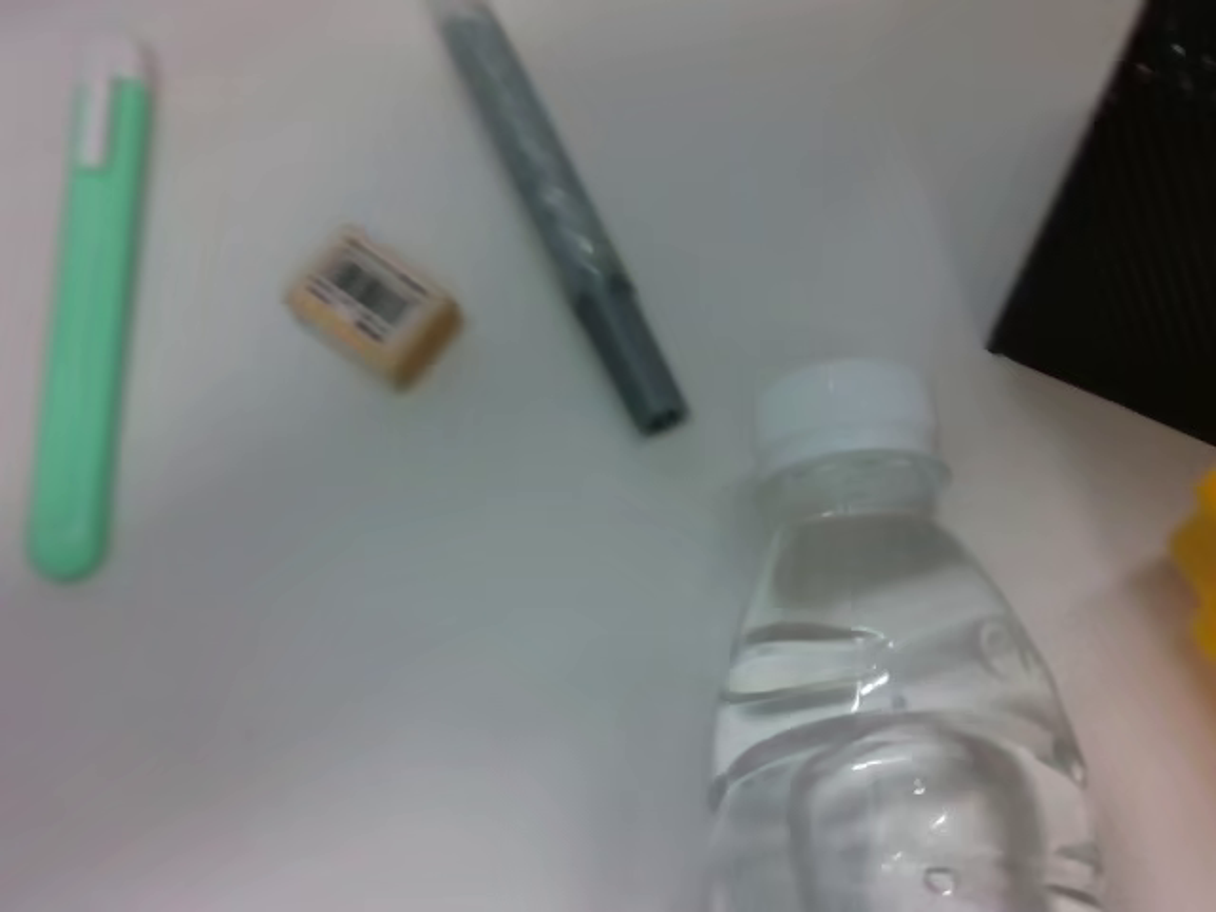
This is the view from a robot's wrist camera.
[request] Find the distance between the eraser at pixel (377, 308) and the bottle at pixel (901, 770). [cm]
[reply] About 14.1 cm, straight-line.
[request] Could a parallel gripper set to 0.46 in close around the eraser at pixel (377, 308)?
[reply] no
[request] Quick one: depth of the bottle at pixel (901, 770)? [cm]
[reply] 17.5 cm, roughly.
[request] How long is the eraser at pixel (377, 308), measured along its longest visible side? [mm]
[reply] 33 mm end to end.
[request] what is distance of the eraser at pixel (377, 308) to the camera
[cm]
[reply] It's roughly 24.4 cm from the lens.
